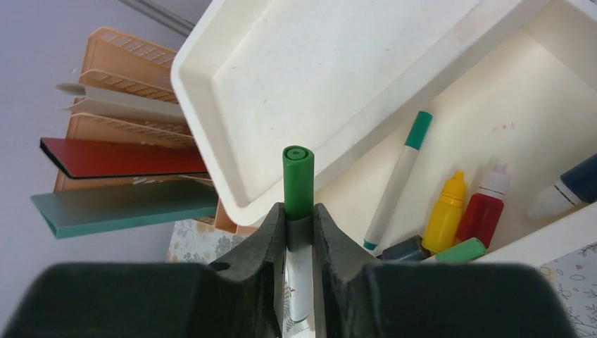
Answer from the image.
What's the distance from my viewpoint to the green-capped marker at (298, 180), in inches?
4.7 in
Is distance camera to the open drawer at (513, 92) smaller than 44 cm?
yep
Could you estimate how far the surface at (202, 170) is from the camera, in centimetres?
53.9 cm
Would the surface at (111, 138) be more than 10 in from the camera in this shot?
yep
